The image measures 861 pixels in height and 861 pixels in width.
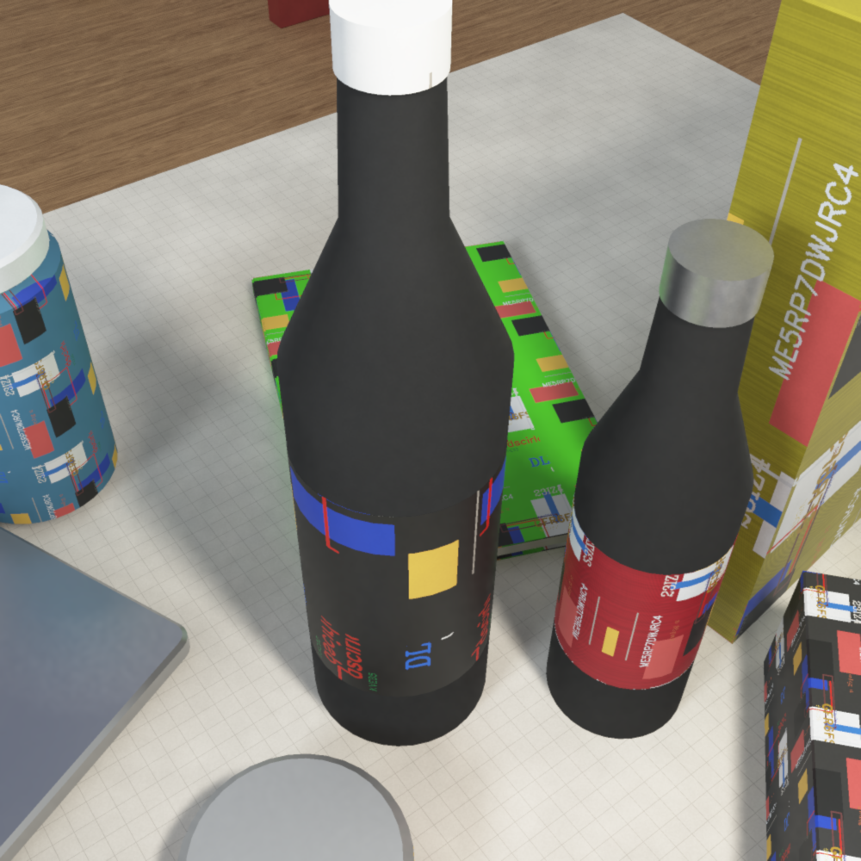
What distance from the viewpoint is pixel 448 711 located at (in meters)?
0.443

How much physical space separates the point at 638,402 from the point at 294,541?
0.233 metres

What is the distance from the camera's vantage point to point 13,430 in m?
0.482

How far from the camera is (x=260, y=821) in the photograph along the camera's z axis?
0.393 m

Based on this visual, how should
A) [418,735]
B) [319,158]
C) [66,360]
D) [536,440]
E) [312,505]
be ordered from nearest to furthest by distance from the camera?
[312,505], [418,735], [66,360], [536,440], [319,158]

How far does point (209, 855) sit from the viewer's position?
384 millimetres

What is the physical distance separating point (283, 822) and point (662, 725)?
0.167 meters

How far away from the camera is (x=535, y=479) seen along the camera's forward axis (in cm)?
54.3

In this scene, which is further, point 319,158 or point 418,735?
point 319,158

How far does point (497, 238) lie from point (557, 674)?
0.338 meters

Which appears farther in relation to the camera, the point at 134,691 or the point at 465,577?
the point at 134,691

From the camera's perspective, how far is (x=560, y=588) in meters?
0.429

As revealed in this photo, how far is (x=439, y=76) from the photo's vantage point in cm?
26.8

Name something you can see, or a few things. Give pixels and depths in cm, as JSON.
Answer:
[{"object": "bottle", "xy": [396, 399], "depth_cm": 31.4}]

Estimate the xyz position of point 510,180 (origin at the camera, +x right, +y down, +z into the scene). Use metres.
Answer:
(0.056, -0.175, 0.753)

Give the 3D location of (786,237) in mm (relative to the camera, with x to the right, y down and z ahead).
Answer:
(118, -64, 356)

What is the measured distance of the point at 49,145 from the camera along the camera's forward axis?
2.304 m

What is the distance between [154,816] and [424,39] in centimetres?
32.0
